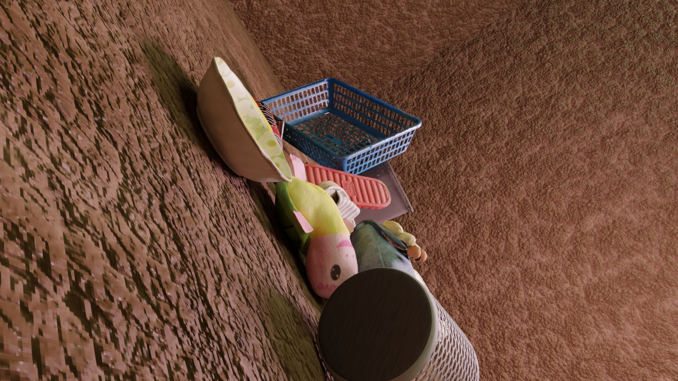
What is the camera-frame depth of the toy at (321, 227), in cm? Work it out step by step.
Edges: (290, 155), (350, 277)
Real size across the line of sight: about 20.5 cm
Size in pixels = sqrt((350 - 290)^2 + (277 - 155)^2) = 136 px
Focal length: about 490 px
Distance from the camera = focal length * real size / size in pixels = 490 * 20.5 / 136 = 73.9 cm
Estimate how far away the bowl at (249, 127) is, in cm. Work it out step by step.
Edges: (212, 59), (288, 181)
Real size across the line of sight: about 19.3 cm
Size in pixels = sqrt((288 - 212)^2 + (181 - 59)^2) = 144 px
Distance from the camera = focal length * real size / size in pixels = 490 * 19.3 / 144 = 65.7 cm
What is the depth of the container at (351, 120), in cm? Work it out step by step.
Edges: (275, 95), (399, 154)
Real size across the line of sight: about 34.5 cm
Size in pixels = sqrt((399 - 275)^2 + (154 - 95)^2) = 137 px
Distance from the camera = focal length * real size / size in pixels = 490 * 34.5 / 137 = 123.4 cm
